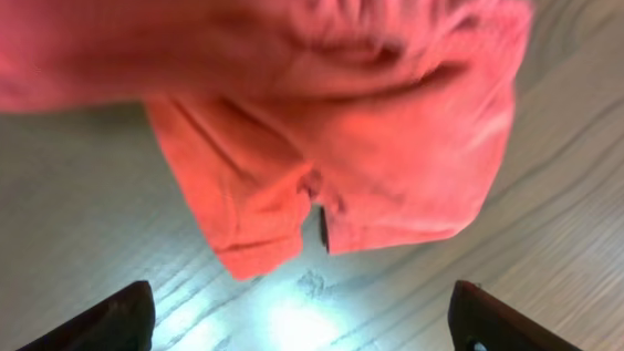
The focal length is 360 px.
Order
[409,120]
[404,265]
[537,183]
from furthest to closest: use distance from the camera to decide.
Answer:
1. [537,183]
2. [404,265]
3. [409,120]

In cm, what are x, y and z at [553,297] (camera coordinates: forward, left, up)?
(26.2, -17.4, -8.8)

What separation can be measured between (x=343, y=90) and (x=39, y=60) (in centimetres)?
13.7

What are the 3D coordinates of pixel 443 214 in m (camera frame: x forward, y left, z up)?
(0.214, -0.077, -0.023)

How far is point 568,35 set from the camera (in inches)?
9.02

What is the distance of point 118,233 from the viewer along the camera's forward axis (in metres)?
0.167

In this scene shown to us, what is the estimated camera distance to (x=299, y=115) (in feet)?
0.594

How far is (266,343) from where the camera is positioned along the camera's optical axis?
0.654ft

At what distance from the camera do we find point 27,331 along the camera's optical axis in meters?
0.161

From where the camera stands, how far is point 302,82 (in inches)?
7.11

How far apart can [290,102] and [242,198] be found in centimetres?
5.4

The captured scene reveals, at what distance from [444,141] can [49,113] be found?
0.197 meters

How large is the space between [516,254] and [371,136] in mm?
140

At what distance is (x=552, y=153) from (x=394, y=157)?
122 mm

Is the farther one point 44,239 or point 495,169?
point 495,169

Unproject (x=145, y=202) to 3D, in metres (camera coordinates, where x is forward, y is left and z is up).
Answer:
(0.169, 0.080, -0.013)

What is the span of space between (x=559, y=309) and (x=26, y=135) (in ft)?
1.135

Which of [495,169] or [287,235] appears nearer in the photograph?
[287,235]

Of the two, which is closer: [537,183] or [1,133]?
[1,133]

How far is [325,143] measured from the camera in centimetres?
18.4

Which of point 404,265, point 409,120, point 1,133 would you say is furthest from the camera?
point 404,265

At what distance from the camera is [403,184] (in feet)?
0.658

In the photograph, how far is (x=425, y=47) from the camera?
0.638 feet
